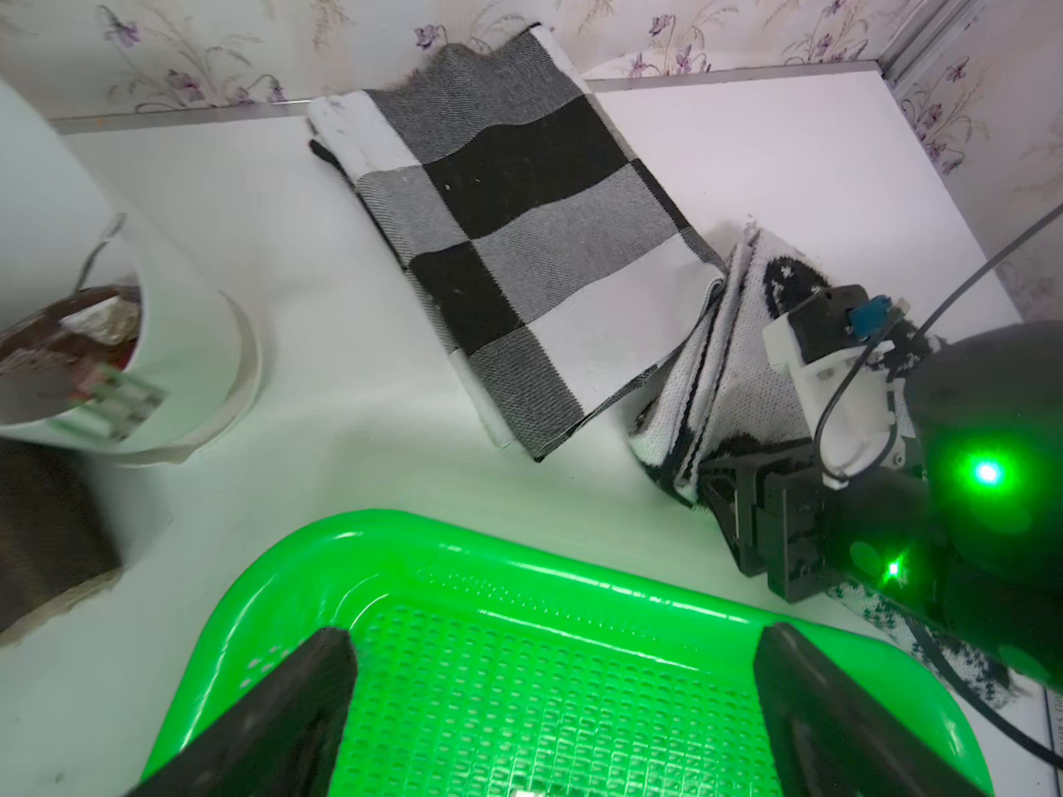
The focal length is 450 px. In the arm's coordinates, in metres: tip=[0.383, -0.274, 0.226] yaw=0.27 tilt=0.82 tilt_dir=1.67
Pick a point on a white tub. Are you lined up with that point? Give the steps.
White tub: at (32, 242)
Going straight down, the gripper lands at: (500, 588)
Gap right in the image ≈ -0.221 m
Gap up in the image ≈ 0.142 m
Image right, in the arm's axes = (cos(yaw), sin(yaw)) = (cos(0.27), sin(0.27)) = (0.964, 0.267)
Image up, in the arm's axes = (-sin(yaw), cos(yaw)) = (-0.267, 0.964)
Move = gap right · image right + gap up · image up = -0.221 · (0.964, 0.267) + 0.142 · (-0.267, 0.964) = (-0.251, 0.078) m
Target = tip + move = (0.383, -0.274) + (-0.251, 0.078) = (0.132, -0.196) m
Distance to move = √((-0.251)² + 0.078²) = 0.263 m
Lined up (within 0.02 m)? 0.263 ≥ 0.02, so no
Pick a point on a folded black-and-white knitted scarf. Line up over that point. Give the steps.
Folded black-and-white knitted scarf: at (720, 358)
Going straight down, the gripper lands at: (500, 588)
Gap right in the image ≈ 0.159 m
Gap up in the image ≈ 0.153 m
Image right, in the arm's axes = (cos(yaw), sin(yaw)) = (cos(0.27), sin(0.27)) = (0.964, 0.267)
Image up, in the arm's axes = (-sin(yaw), cos(yaw)) = (-0.267, 0.964)
Move = gap right · image right + gap up · image up = 0.159 · (0.964, 0.267) + 0.153 · (-0.267, 0.964) = (0.112, 0.190) m
Target = tip + move = (0.383, -0.274) + (0.112, 0.190) = (0.495, -0.084) m
Distance to move = √(0.112² + 0.190²) = 0.221 m
Lined up already (within 0.02 m)? 0.221 ≥ 0.02, so no
